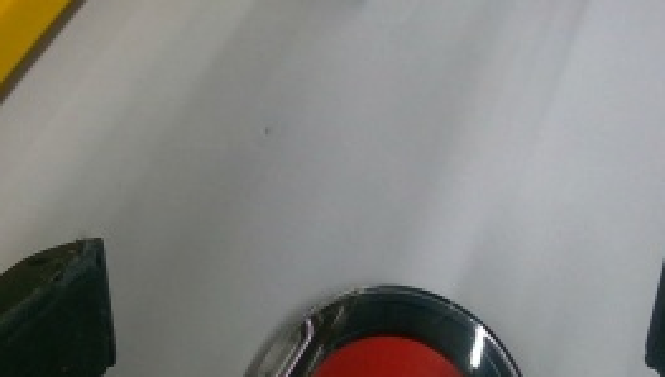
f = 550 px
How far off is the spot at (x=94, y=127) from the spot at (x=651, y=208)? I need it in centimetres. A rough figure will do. 16 cm
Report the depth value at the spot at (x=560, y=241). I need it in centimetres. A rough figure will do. 15 cm
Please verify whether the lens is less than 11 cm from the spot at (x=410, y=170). no
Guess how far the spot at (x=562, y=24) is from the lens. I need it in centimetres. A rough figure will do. 18 cm
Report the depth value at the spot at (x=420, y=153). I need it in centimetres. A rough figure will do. 16 cm
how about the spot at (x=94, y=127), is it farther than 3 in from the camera yes
